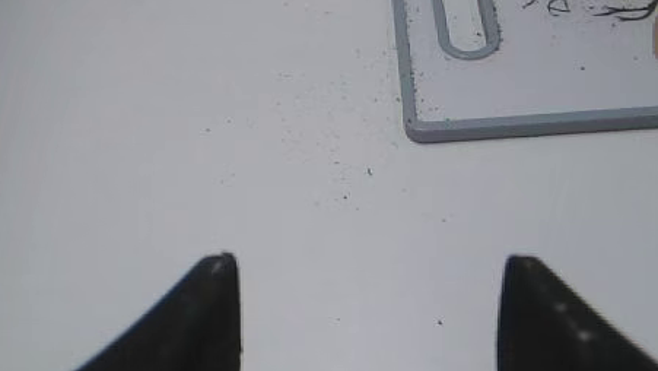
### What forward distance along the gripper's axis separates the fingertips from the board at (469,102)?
~305 mm

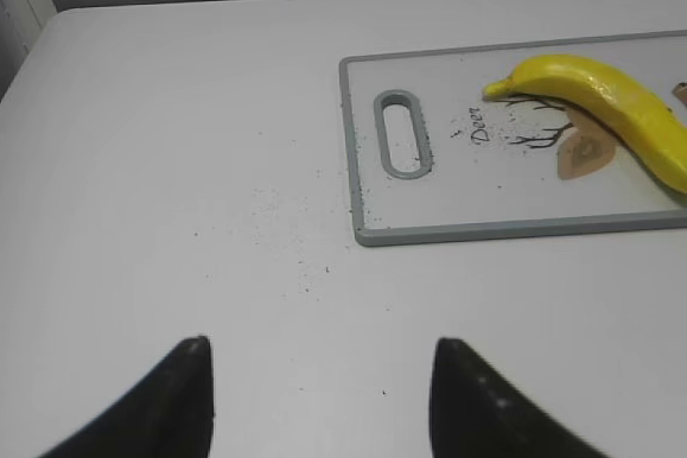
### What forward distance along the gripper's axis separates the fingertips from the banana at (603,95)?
~372 mm

